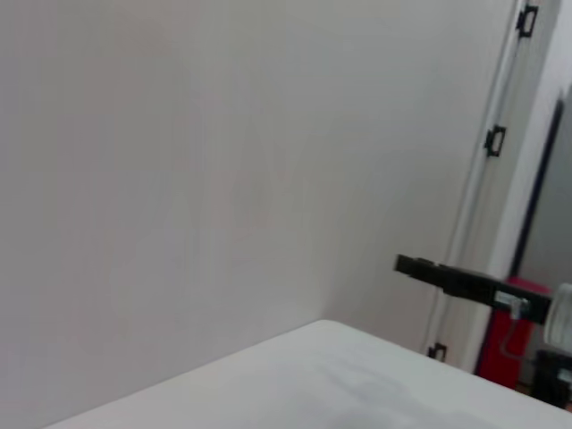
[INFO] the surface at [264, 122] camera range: 0.580 metres
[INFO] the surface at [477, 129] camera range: 1.389 metres
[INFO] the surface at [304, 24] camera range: 0.600 metres
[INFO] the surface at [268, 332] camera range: 0.704 metres
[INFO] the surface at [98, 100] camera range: 0.383 metres
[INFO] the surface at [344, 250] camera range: 0.853 metres
